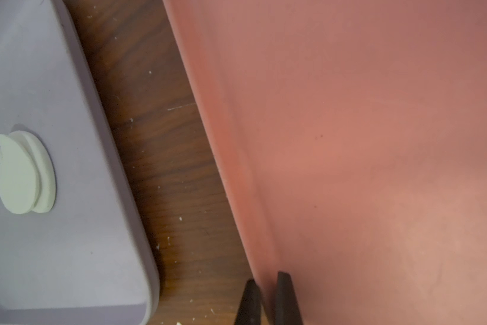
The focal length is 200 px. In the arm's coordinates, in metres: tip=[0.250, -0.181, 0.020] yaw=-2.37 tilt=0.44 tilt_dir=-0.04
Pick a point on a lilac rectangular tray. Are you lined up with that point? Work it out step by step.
Lilac rectangular tray: at (63, 253)
Spot straight below the gripper: (260, 262)
Gap right in the image ≈ -0.172 m
Gap up in the image ≈ -0.032 m (as if seen from straight overhead; perspective puts the point's pixel above the landing spot)
Image right, in the arm's axes = (cos(yaw), sin(yaw)) = (cos(-2.37), sin(-2.37)) = (-0.717, -0.697)
Image up, in the arm's axes = (-sin(yaw), cos(yaw)) = (0.697, -0.717)
Move = gap right * image right + gap up * image up = -0.172 * (-0.717, -0.697) + (-0.032) * (0.697, -0.717) = (0.101, 0.143) m
Target = tip + move = (0.250, -0.181) + (0.101, 0.143) = (0.351, -0.038) m
Length of the move = sqrt(0.101^2 + 0.143^2) = 0.175 m
Lined up (within 0.02 m)? 0.175 >= 0.02, so no
